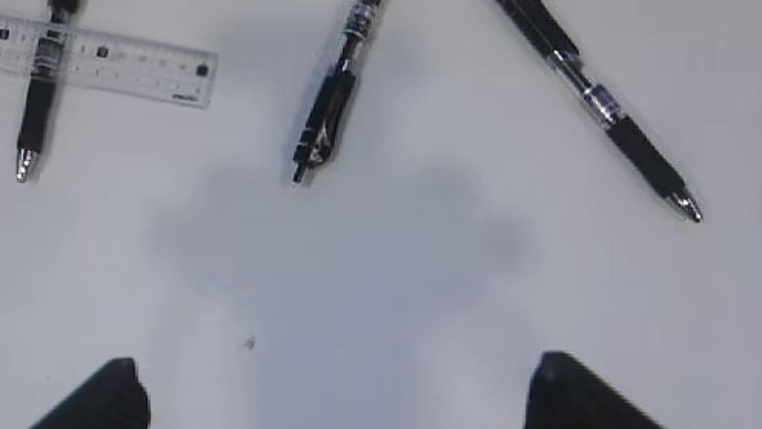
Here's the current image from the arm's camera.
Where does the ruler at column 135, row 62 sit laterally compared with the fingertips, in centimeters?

9.1 centimeters to the left to line up with the ruler at column 135, row 62.

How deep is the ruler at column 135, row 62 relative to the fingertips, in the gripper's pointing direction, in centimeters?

Estimated 27.6 centimeters.

